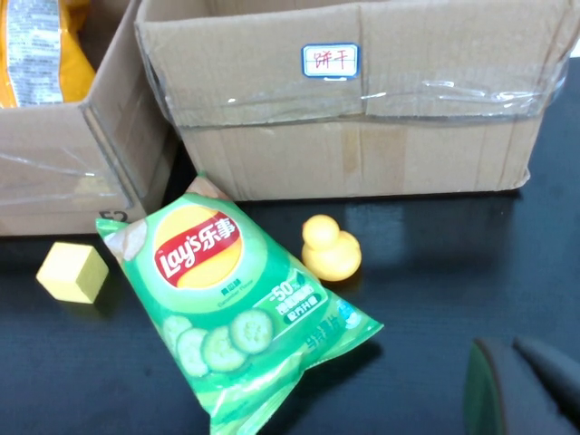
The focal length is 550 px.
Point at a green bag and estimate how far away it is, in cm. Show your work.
Pixel: (245, 319)
Edges: (157, 212), (297, 381)
Apparent size = √((297 − 157)² + (381 − 212)²) = 219 px
Actual size ≈ 15.6 cm
Depth = focal length × actual size ÷ apparent size = 550 × 15.6 ÷ 219 = 39.2 cm
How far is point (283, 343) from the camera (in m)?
0.371
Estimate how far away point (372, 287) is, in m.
0.434
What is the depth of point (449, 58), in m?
0.362
